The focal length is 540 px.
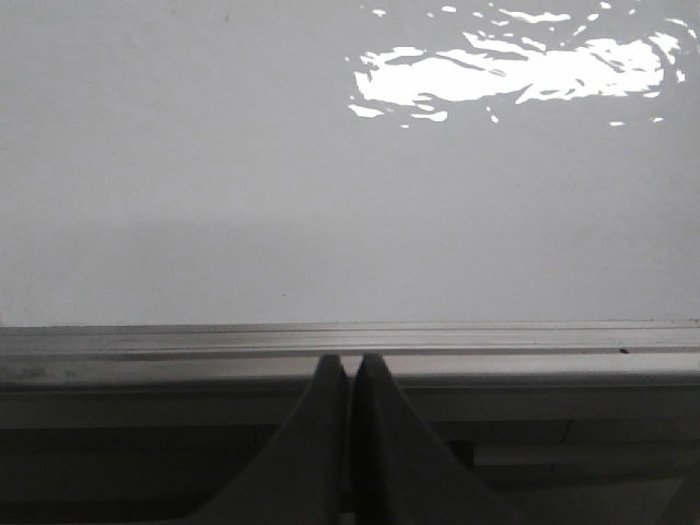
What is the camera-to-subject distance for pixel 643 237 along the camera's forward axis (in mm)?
196

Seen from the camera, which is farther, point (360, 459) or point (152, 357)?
point (152, 357)

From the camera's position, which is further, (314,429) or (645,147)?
(645,147)

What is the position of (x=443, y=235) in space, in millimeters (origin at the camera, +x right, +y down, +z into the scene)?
(34, -2, 196)

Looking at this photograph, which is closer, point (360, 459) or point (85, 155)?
point (360, 459)

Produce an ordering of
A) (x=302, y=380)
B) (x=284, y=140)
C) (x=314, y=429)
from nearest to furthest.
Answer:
(x=314, y=429) < (x=302, y=380) < (x=284, y=140)

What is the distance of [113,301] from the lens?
191mm

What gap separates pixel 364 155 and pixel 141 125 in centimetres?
8.4

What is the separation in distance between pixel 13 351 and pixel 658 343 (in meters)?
0.220

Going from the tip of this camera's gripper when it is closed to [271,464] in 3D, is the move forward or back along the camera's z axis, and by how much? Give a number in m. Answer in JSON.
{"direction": "back", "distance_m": 0.043}

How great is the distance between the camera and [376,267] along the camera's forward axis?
0.636 feet

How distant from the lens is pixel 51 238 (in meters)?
0.194

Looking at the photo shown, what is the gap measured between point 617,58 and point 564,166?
1.90 inches

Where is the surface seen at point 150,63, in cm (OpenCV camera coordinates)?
(-7.5, -6.7, 20.5)

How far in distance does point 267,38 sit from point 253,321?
0.107 metres

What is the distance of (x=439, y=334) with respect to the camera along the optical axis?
0.620 ft

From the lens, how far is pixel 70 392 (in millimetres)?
175

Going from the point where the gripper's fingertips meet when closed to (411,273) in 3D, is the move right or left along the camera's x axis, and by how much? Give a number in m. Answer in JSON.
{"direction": "right", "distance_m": 0.022}

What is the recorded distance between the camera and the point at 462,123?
0.666 feet

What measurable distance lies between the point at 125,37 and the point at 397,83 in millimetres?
105

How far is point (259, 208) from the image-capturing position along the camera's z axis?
197 mm

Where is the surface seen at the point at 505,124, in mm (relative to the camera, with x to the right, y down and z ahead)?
(58, -44, 203)

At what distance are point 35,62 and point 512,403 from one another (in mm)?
214

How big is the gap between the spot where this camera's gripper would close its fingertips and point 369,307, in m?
0.076

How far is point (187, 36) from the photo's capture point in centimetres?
20.7

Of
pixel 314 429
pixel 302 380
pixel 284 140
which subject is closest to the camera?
pixel 314 429

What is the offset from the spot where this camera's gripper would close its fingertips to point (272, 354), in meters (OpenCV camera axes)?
(-0.026, 0.006, 0.068)
